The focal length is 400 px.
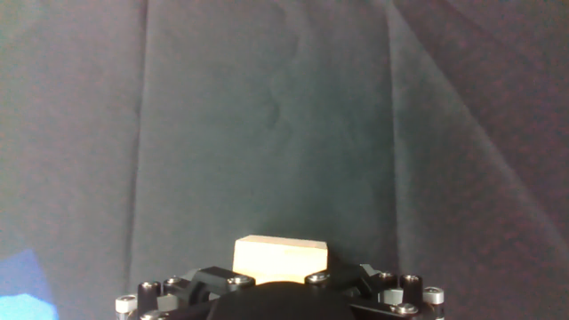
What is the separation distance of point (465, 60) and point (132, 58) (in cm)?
28.3

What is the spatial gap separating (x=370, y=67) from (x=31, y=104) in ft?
0.96

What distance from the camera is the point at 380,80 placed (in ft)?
1.10

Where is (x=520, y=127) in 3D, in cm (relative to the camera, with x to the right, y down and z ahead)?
(18.7, -2.3, 32.4)

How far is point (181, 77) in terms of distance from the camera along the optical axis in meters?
0.35

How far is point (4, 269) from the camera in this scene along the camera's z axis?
0.33m

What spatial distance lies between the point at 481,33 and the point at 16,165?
40.8 cm

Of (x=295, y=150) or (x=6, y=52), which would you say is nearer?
(x=295, y=150)

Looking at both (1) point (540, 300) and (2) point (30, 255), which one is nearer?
(1) point (540, 300)

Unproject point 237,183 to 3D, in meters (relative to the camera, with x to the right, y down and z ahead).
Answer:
(-0.041, 0.022, 0.331)

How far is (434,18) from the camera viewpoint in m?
0.34

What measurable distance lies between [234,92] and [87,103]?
0.13m

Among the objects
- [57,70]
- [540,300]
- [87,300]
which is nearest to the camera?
[540,300]

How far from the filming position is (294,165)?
33.0cm

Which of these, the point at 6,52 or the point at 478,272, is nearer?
the point at 478,272

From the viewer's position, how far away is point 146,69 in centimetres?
34.9

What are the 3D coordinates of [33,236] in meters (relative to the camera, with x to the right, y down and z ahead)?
(-0.211, 0.067, 0.335)

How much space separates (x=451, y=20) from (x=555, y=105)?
0.11 meters

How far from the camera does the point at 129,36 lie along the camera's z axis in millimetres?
353

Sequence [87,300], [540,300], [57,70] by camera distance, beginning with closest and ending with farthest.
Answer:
[540,300] → [87,300] → [57,70]

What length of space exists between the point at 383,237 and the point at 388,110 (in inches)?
4.07

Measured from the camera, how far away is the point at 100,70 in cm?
35.1

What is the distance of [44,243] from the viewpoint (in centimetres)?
33.4
